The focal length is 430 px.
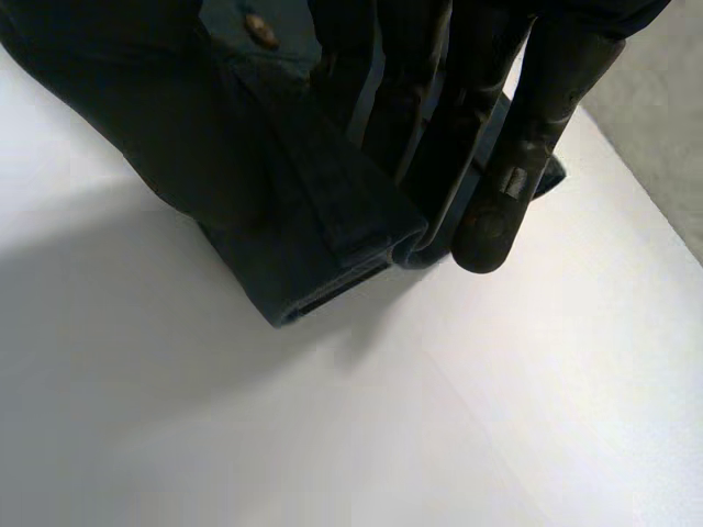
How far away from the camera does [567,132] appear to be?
523mm

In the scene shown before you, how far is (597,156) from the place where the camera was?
1.784 ft

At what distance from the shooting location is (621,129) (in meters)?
0.571

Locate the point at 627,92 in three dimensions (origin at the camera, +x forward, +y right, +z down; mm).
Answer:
(552, 361, -215)

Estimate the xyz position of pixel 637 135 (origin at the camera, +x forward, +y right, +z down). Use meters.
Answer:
(0.562, 0.380, -0.163)

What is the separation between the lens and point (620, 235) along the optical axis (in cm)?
48.4

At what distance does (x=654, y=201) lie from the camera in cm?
57.6

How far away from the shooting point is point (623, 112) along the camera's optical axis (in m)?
0.563

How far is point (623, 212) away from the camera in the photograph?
51.4cm

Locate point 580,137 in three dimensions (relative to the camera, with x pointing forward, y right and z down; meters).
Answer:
(0.543, 0.294, -0.155)

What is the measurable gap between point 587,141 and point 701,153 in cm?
13.4

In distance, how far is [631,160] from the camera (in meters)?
0.575

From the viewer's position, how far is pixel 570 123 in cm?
54.4
